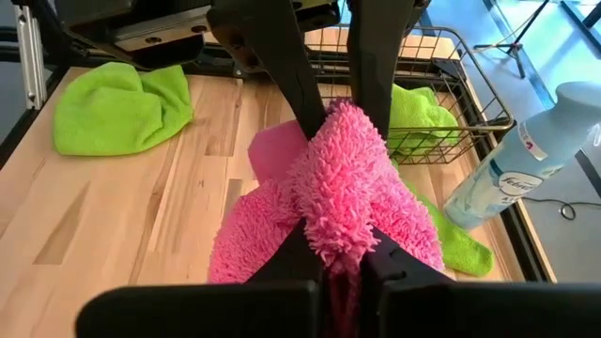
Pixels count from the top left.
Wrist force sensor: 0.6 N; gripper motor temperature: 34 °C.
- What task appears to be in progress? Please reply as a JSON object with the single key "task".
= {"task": "picking up or moving a pink cloth"}
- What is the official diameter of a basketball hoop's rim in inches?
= The rim of a basketball hoop has an official inner diameter of 18 inches.
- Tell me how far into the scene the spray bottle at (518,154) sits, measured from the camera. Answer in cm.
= 30.8
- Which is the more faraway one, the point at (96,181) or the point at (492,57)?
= point at (492,57)
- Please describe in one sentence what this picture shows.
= A black gripper holds a fuzzy pink cloth above a wooden tabletop, with green cloths, a wire basket and a light blue bottle nearby.
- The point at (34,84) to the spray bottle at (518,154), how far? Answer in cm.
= 68.5
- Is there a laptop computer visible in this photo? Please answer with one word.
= No
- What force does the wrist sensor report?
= The wrist sensor reports a force of 0.6 N.
